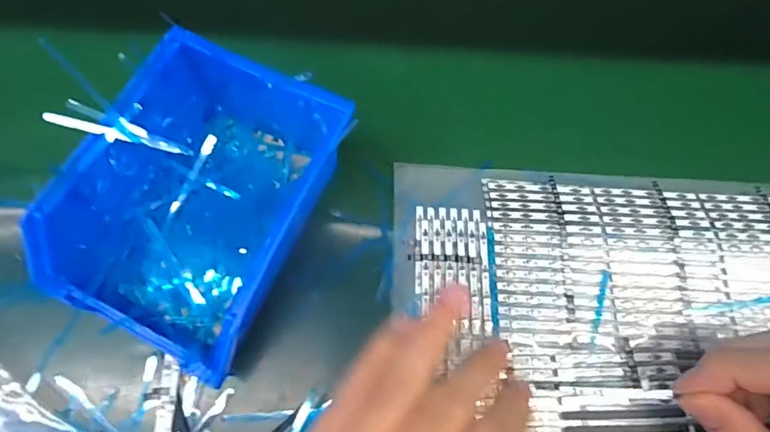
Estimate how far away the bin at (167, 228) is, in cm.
25.7
